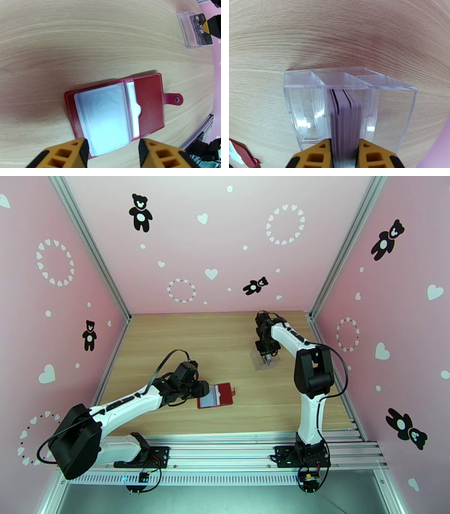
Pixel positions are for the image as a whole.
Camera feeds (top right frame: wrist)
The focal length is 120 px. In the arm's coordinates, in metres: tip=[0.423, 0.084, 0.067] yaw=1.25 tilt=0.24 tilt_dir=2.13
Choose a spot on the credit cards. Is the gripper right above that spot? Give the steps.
Credit cards: pixel (344, 116)
Spot straight below the gripper: (346, 144)
Offset right in the picture ≈ -0.004 m
Offset up in the picture ≈ 0.041 m
Picture right, in the arm's axes = (cos(yaw), sin(yaw)) = (cos(1.25), sin(1.25)) = (0.315, 0.949)
Picture up, in the arm's axes = (-sin(yaw), cos(yaw)) = (-0.949, 0.315)
Move = offset right × picture right + offset up × picture up = -0.004 × (0.315, 0.949) + 0.041 × (-0.949, 0.315) = (-0.040, 0.009) m
Goal = tip + move = (0.423, 0.084) + (-0.040, 0.009) = (0.383, 0.093) m
Length of the move = √((-0.040)² + 0.009²) = 0.041 m
Lined up (within 0.02 m)? 0.041 ≥ 0.02, so no
